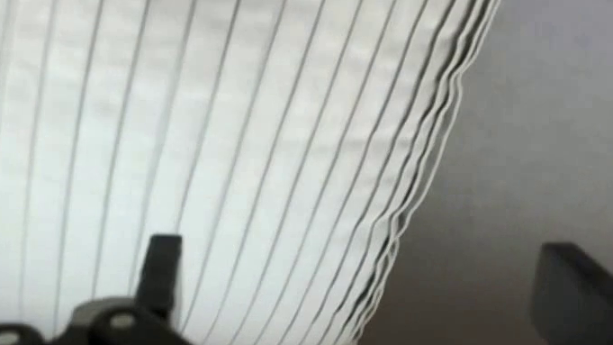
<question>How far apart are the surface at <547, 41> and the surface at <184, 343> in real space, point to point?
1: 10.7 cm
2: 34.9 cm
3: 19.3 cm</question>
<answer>2</answer>
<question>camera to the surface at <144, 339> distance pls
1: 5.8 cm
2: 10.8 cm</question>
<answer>2</answer>
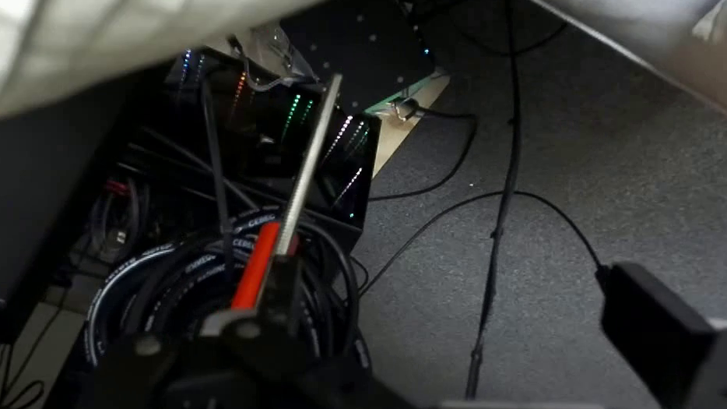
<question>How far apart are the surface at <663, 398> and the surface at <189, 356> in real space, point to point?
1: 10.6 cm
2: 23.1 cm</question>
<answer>1</answer>
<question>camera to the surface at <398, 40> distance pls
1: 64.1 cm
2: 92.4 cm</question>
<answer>1</answer>
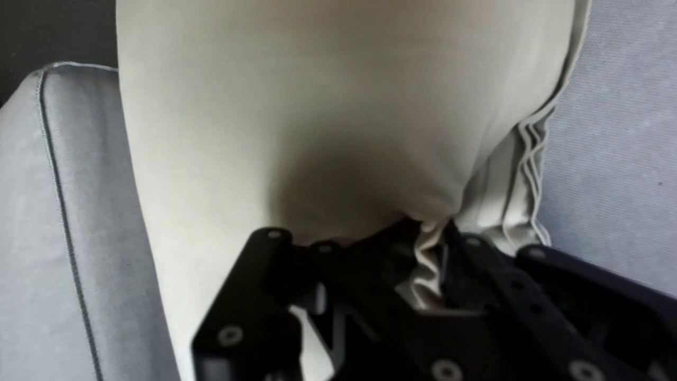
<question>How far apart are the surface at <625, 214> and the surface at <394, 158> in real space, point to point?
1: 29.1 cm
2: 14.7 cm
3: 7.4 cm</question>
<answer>2</answer>
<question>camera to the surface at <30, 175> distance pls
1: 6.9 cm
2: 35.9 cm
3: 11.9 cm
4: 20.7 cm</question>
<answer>2</answer>
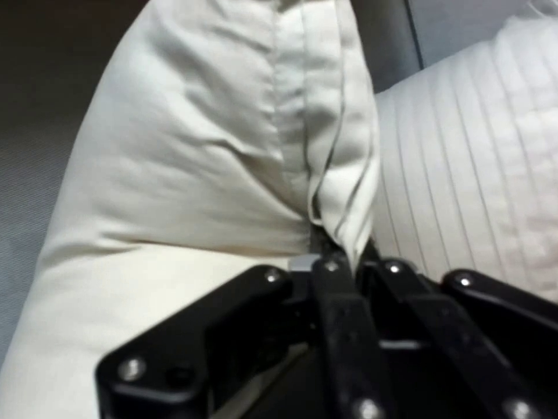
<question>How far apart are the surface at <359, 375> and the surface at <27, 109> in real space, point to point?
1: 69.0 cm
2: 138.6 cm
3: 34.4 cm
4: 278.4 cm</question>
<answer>3</answer>
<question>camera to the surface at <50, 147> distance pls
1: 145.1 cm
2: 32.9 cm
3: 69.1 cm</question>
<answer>2</answer>
